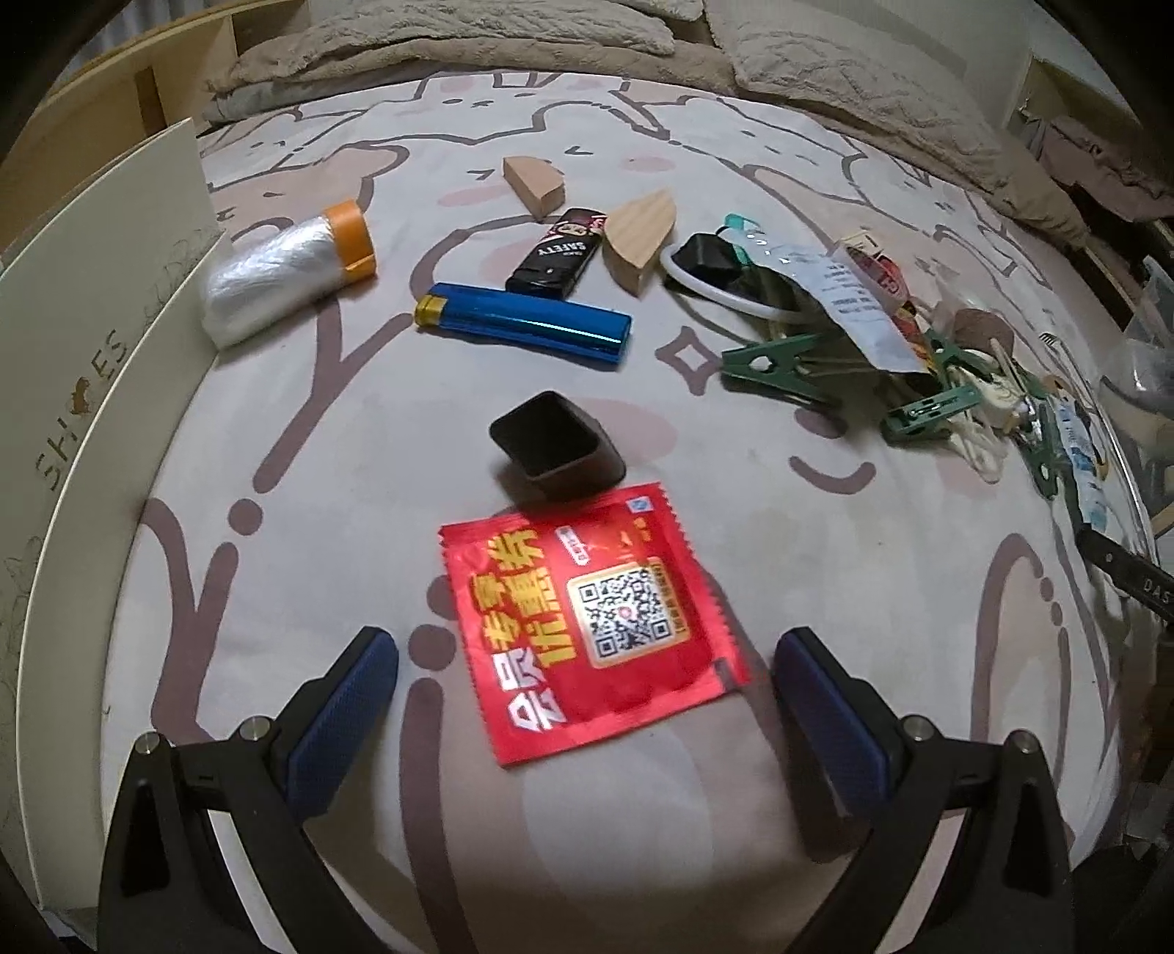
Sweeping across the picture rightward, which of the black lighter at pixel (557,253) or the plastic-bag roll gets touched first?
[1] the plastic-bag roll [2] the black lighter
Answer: [1]
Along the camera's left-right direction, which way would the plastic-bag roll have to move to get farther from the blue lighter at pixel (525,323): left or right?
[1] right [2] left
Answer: [2]
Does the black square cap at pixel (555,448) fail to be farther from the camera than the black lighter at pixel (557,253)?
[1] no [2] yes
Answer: [2]
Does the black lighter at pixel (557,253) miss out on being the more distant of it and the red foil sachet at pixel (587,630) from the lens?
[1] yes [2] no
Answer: [2]
